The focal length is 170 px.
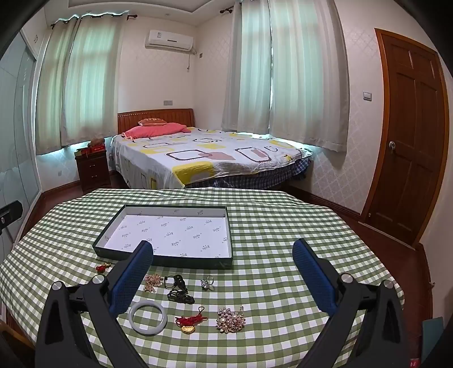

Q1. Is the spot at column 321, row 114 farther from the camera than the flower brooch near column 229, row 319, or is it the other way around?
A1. Looking at the spot at column 321, row 114 and the flower brooch near column 229, row 319, the one further back is the spot at column 321, row 114.

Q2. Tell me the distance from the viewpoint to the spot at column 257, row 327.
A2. From the lens, the spot at column 257, row 327 is about 22 cm away.

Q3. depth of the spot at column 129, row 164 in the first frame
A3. Looking through the camera, the spot at column 129, row 164 in the first frame is about 127 cm away.

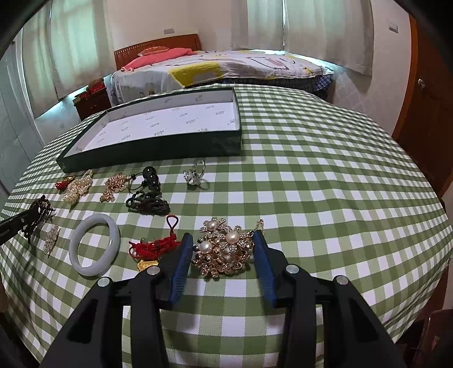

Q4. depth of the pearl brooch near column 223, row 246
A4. The image puts the pearl brooch near column 223, row 246 at a depth of 12 cm.

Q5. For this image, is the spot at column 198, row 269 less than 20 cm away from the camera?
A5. yep

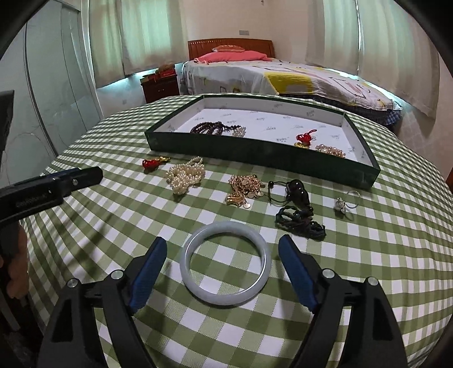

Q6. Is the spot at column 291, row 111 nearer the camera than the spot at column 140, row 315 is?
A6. nope

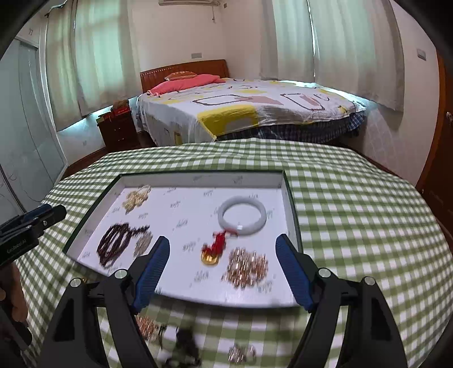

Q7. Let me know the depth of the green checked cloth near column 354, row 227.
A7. The distance from the camera to the green checked cloth near column 354, row 227 is 20 cm.

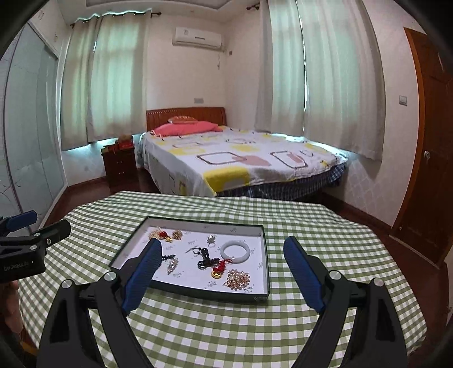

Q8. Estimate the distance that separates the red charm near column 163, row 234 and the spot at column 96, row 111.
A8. The segment joining the red charm near column 163, row 234 and the spot at column 96, row 111 has a length of 233 cm.

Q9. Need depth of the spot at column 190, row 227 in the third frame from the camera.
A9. The spot at column 190, row 227 in the third frame has a depth from the camera of 15 cm.

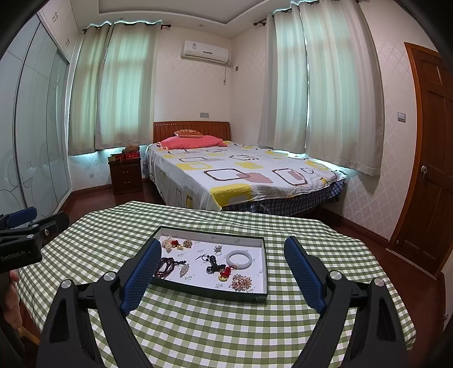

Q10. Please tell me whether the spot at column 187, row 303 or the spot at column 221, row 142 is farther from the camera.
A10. Of the spot at column 187, row 303 and the spot at column 221, row 142, the one sitting further away is the spot at column 221, row 142.

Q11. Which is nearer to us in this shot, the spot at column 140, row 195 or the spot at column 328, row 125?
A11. Between the spot at column 140, row 195 and the spot at column 328, row 125, the one that comes first in depth is the spot at column 328, row 125.

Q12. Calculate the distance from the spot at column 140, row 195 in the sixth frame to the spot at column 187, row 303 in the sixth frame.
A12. The straight-line distance between the spot at column 140, row 195 in the sixth frame and the spot at column 187, row 303 in the sixth frame is 206 cm.

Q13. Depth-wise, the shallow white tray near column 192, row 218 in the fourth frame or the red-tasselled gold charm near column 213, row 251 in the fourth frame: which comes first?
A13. Comparing the shallow white tray near column 192, row 218 in the fourth frame and the red-tasselled gold charm near column 213, row 251 in the fourth frame, the smaller distance from the camera belongs to the red-tasselled gold charm.

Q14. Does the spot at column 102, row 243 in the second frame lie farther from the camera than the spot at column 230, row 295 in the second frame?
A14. yep

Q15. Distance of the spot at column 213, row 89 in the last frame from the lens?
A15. The spot at column 213, row 89 in the last frame has a depth from the camera of 265 cm.

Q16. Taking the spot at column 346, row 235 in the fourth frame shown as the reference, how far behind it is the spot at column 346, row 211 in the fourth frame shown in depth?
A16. Relative to the camera, the spot at column 346, row 211 in the fourth frame shown is deeper than the spot at column 346, row 235 in the fourth frame shown by 3 cm.

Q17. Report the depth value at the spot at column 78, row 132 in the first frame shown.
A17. The depth of the spot at column 78, row 132 in the first frame shown is 167 cm.

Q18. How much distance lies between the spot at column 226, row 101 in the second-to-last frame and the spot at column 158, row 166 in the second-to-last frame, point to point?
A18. The Euclidean distance from the spot at column 226, row 101 in the second-to-last frame to the spot at column 158, row 166 in the second-to-last frame measures 211 cm.

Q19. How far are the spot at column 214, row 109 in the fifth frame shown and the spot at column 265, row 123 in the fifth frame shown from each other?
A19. The distance of the spot at column 214, row 109 in the fifth frame shown from the spot at column 265, row 123 in the fifth frame shown is about 112 cm.

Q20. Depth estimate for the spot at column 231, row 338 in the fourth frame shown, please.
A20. The spot at column 231, row 338 in the fourth frame shown lies at roughly 13 cm from the camera.

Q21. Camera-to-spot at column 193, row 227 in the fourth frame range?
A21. The camera is separated from the spot at column 193, row 227 in the fourth frame by 24 cm.

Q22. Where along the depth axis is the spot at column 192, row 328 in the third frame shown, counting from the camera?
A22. The spot at column 192, row 328 in the third frame shown lies at roughly 9 cm from the camera.

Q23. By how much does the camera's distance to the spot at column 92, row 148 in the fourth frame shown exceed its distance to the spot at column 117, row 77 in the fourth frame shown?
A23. Behind the spot at column 117, row 77 in the fourth frame shown, at a greater camera distance, sits the spot at column 92, row 148 in the fourth frame shown, by 36 cm.

